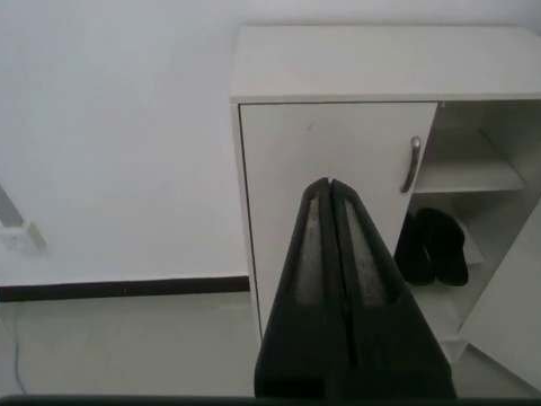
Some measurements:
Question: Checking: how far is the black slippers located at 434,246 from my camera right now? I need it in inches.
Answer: 28.5 inches

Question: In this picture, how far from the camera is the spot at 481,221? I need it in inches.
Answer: 28.0 inches

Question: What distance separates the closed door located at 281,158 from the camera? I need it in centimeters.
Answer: 43.7 centimeters

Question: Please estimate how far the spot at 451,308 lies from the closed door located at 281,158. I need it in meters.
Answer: 0.668 meters

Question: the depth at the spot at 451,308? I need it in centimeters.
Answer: 85.0 centimeters

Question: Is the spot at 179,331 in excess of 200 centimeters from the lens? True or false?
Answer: false

